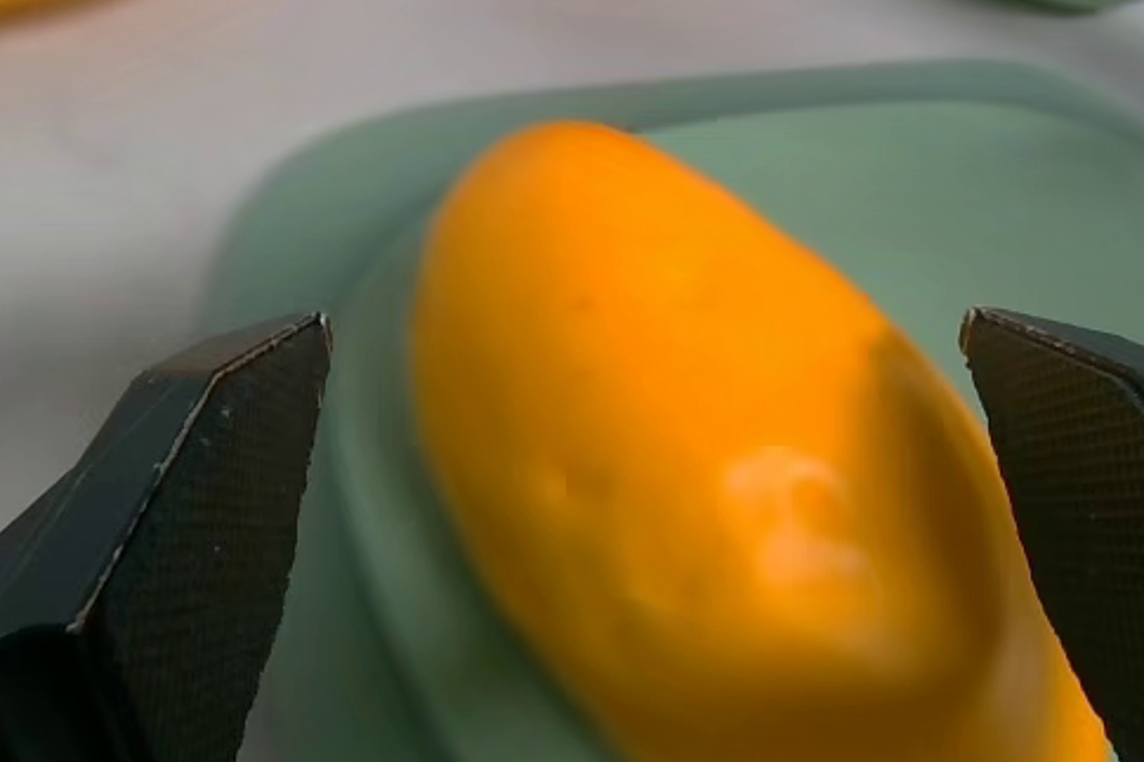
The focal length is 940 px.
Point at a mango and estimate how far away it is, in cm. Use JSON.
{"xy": [725, 498], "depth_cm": 8.7}
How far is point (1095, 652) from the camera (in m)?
0.077
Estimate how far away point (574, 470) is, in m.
0.094
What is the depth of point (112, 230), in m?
0.158
